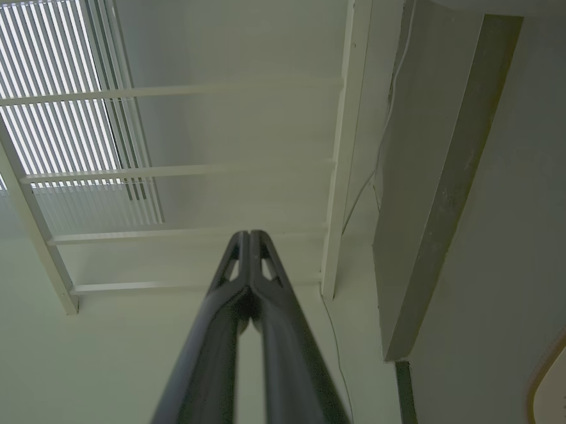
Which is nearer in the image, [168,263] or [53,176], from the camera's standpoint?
[53,176]

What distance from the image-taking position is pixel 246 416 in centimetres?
90.8

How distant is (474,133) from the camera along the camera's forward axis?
0.652 metres

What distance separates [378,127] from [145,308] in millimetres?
918

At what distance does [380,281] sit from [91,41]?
3.437 ft

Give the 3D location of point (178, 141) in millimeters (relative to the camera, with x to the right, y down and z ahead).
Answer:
(-318, -217, 925)

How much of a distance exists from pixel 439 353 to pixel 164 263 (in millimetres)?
836

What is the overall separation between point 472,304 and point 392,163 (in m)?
0.396

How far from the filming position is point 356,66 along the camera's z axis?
684 millimetres

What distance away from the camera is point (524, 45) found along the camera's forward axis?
0.561 m

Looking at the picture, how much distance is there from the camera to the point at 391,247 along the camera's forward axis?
37.19 inches

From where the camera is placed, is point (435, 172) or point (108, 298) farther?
point (108, 298)

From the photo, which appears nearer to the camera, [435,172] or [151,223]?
[435,172]

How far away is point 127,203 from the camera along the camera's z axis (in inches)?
39.30

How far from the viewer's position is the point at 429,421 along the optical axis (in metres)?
0.917

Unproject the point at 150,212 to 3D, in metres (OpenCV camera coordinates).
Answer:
(-0.455, 0.001, 1.026)

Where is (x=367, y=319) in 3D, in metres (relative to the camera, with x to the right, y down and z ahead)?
(0.265, 0.344, 1.035)

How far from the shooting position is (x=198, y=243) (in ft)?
3.388

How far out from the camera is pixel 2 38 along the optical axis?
0.639 metres

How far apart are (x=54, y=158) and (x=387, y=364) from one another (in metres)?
1.171

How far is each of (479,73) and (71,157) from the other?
972 mm
